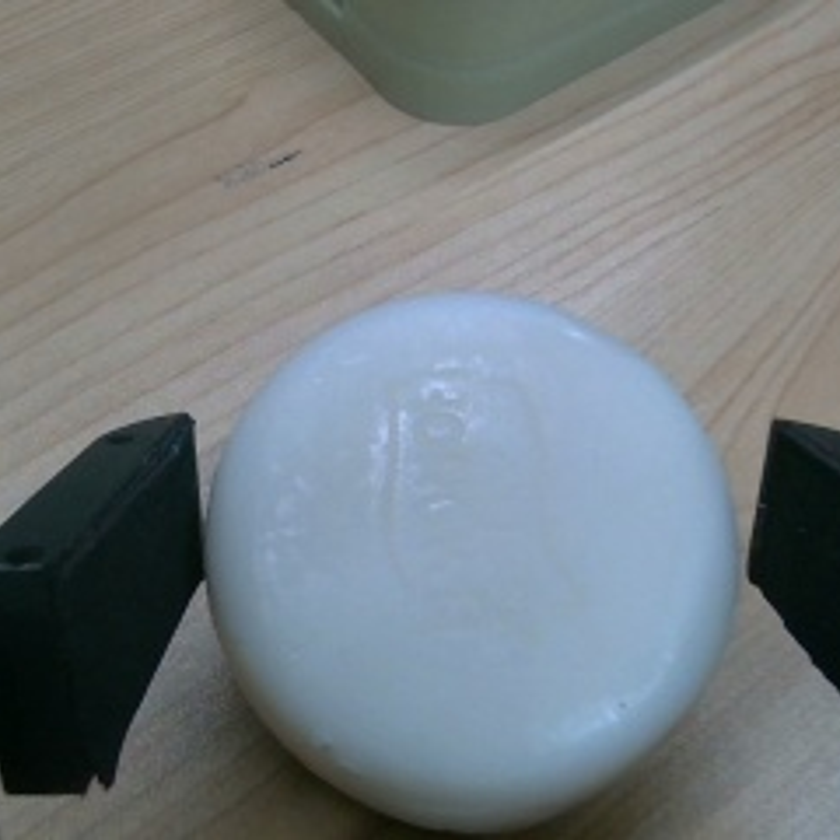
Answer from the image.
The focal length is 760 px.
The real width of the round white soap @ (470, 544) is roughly 5cm.
